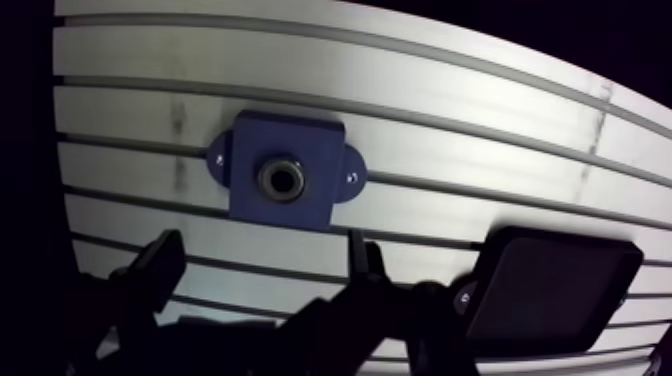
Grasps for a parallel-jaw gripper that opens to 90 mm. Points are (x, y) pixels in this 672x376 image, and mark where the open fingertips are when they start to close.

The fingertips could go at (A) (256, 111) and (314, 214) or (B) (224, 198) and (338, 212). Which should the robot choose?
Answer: B

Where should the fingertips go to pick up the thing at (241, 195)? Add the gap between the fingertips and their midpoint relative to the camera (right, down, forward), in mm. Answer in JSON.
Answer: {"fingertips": [[226, 158], [347, 175]], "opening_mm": 90, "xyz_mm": [-33, -23, 277]}

